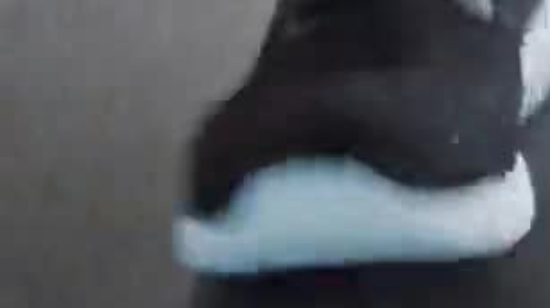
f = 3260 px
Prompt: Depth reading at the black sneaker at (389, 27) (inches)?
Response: 39.7 in

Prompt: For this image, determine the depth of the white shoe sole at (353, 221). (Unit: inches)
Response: 38.9 in

